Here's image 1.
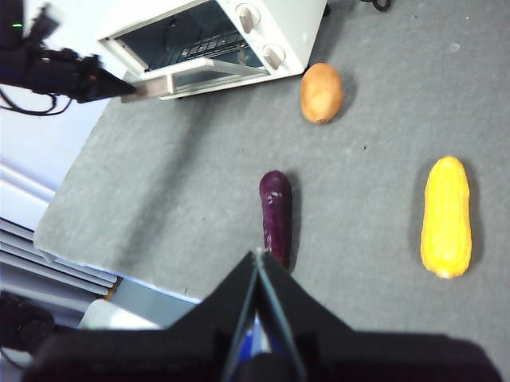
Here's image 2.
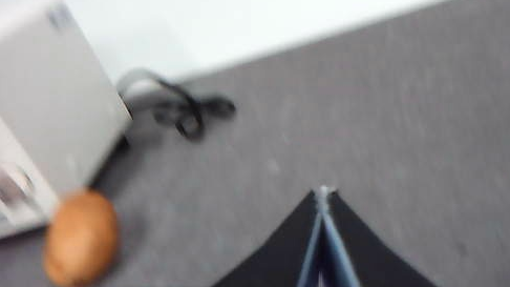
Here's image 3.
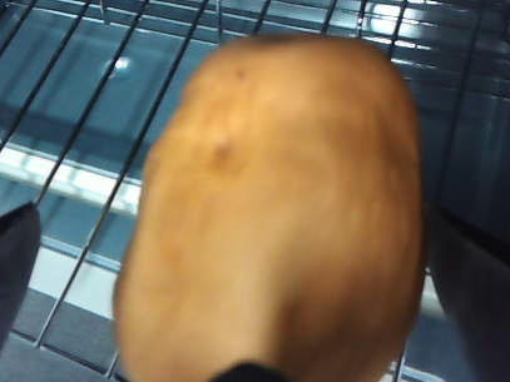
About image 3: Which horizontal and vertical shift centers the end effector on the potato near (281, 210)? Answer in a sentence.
I'd say 6 mm right and 25 mm up.
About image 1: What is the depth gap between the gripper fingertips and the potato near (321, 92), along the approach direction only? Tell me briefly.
Roughly 401 mm ahead of the tips.
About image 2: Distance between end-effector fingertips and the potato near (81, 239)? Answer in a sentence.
The fingertips are 348 mm from the potato near (81, 239).
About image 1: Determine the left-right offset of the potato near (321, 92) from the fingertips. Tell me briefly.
About 85 mm right.
